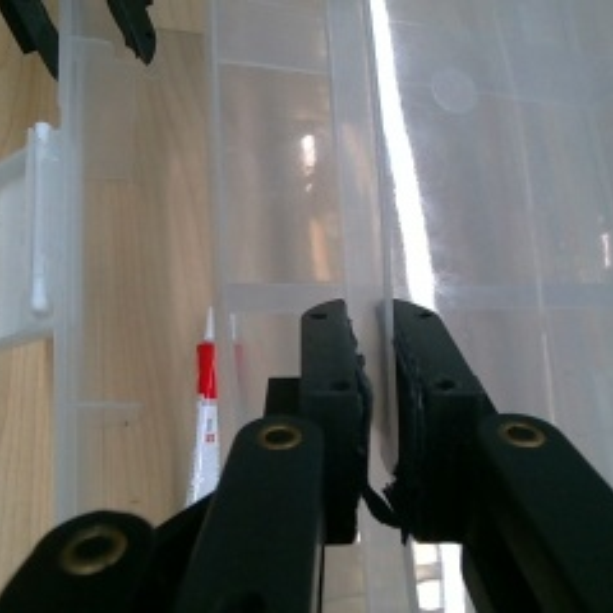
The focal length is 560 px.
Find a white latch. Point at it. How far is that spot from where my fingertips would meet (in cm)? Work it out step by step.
Where the fingertips would meet: pixel (362, 339), depth ≈ 11.2 cm
White latch: pixel (8, 317), depth ≈ 18.5 cm
Ahead = object depth - fingertip depth = 18.5 - 11.2 = 7.3 cm
Right of the fingertips ≈ -11.2 cm
Down from the fingertips ≈ -0.3 cm
Distance = √(ahead² + right² + down²) = √(7.3² + (-11.2)² + (-0.3)²) = 13.4 cm
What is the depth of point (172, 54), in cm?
30.4
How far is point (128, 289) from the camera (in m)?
0.268
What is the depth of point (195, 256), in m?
0.282
